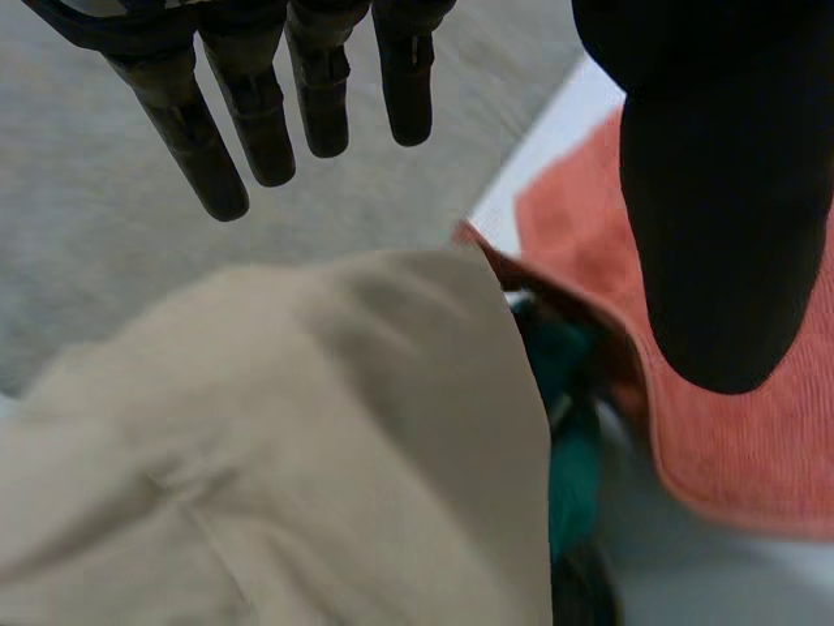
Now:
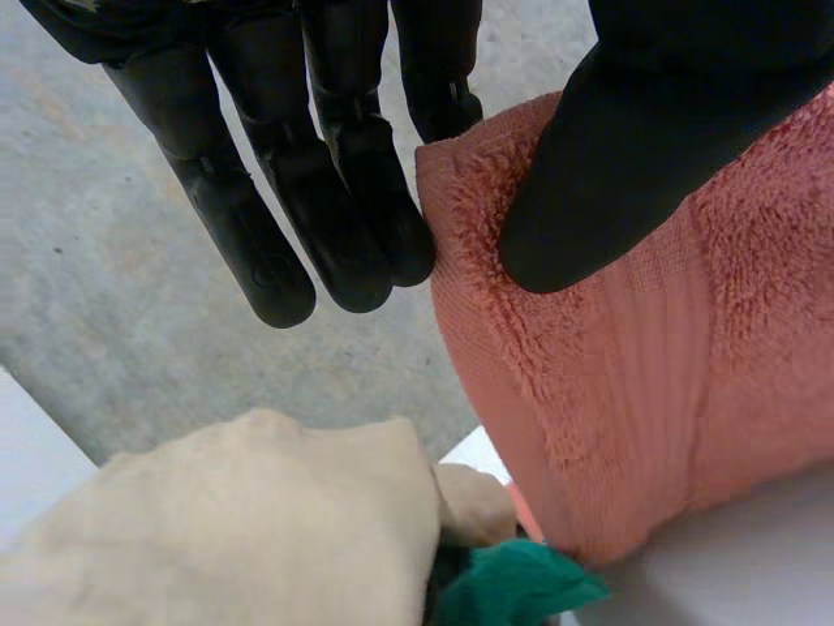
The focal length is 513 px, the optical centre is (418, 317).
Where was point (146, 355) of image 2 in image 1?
[44, 273]
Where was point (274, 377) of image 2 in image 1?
[205, 267]
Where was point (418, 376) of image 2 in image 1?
[359, 235]
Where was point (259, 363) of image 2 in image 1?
[184, 255]
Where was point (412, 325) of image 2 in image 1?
[341, 182]
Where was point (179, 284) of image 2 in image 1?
[57, 182]
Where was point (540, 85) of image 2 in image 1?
out of view
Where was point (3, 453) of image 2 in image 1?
out of view
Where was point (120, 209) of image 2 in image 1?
out of view
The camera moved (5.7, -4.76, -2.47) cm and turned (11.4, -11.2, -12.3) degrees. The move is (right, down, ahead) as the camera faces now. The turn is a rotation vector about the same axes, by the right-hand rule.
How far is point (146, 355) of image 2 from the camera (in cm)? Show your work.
Match in image 1: (44, 273)
Lens distortion: small
Without the rotation = (44, 273) rotated by (-11.4, 11.2, 12.3) degrees = (187, 314)
Parallax in x = 187 - 146 = 41 px
Pixels from centre = 187 - 418 = -231 px
Depth = (focal length × move right - pixels from centre × move ahead) / parallax = (513 × 5.7 - (-231) × (-2.47)) / 41 = (2924.1 - 570.57) / 41 = 2353.53 / 41 = 57.4 cm
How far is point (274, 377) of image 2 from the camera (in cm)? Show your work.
Match in image 1: (205, 267)
Lens distortion: small
Without the rotation = (205, 267) rotated by (-11.4, 11.2, 12.3) degrees = (319, 338)
Parallax in x = 319 - 274 = 45 px
Pixels from centre = 319 - 418 = -99 px
Depth = (focal length × move right - pixels from centre × move ahead) / parallax = (513 × 5.7 - (-99) × (-2.47)) / 45 = (2924.1 - 244.53) / 45 = 2679.57 / 45 = 59.5 cm
